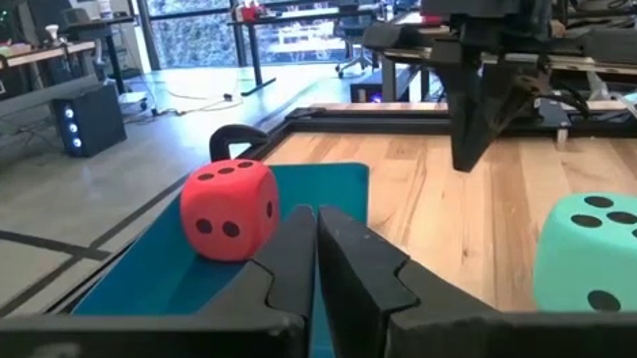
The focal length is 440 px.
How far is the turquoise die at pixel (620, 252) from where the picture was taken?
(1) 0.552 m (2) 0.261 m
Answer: (2)
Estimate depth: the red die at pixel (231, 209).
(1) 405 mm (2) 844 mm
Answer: (1)
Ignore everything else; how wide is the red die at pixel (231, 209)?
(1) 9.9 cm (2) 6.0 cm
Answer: (1)
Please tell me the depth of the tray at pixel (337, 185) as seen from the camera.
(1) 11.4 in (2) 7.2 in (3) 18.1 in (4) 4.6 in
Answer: (3)
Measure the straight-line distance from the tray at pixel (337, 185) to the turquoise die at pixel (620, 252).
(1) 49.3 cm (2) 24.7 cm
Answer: (2)
